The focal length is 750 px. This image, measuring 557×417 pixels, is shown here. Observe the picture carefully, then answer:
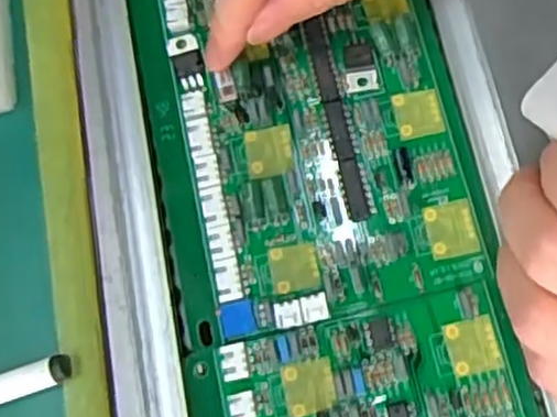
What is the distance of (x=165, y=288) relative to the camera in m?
0.238

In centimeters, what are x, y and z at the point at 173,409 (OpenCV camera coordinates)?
(-2.9, 5.8, 22.7)

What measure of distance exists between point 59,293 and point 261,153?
73 millimetres

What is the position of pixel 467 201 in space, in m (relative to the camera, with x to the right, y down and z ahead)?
(0.060, -0.002, 0.234)

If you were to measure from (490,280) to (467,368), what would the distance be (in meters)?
0.027

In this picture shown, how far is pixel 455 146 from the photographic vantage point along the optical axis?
0.238 metres

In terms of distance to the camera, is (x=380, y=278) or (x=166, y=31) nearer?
(x=380, y=278)

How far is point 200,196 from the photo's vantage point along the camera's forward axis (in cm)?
24.1

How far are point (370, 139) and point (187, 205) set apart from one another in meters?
0.062

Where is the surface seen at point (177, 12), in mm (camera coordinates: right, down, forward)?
(-34, -67, 257)

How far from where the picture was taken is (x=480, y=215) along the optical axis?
233mm

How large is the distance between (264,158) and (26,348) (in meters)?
0.089

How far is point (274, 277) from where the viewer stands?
23.7 cm

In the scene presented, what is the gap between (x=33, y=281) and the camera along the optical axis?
23.6cm

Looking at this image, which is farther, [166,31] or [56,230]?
[166,31]

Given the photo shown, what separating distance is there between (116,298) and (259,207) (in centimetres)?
5.0

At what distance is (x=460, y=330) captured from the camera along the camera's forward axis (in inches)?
8.90

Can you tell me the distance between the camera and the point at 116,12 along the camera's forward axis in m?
0.262

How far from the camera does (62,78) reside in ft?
0.794
